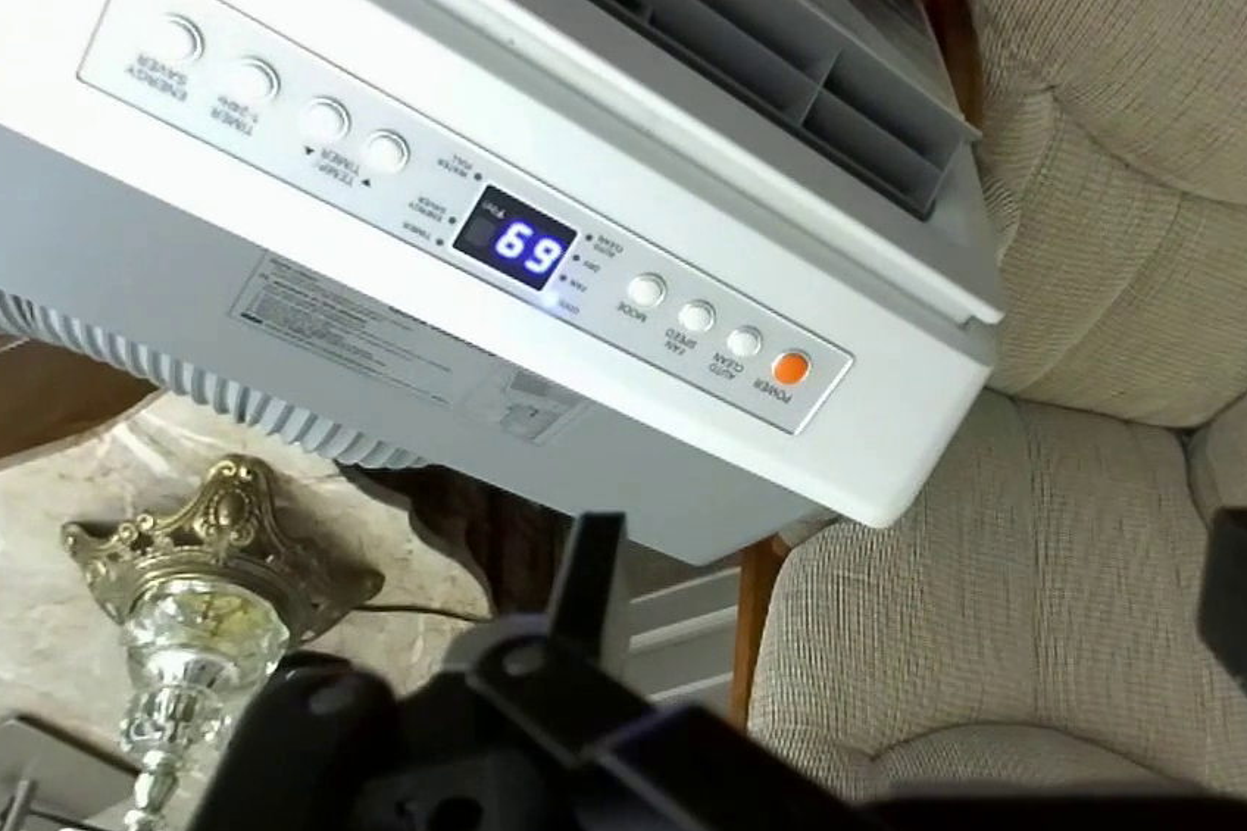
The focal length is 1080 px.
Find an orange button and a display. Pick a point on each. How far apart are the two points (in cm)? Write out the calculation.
Orange button: at (793, 365), depth ~ 48.5 cm
Display: at (512, 236), depth ~ 42.8 cm
Offset in the image plane ~ 12.6 cm
Depth offset = 48.5 - 42.8 = 5.7 cm
Total distance = sqrt(offset in the image plane**2 + depth offset**2) = sqrt(12.6**2 + 5.7**2) = 13.8 cm
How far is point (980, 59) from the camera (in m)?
0.86
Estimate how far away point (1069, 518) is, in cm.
102.8
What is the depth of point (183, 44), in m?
0.37
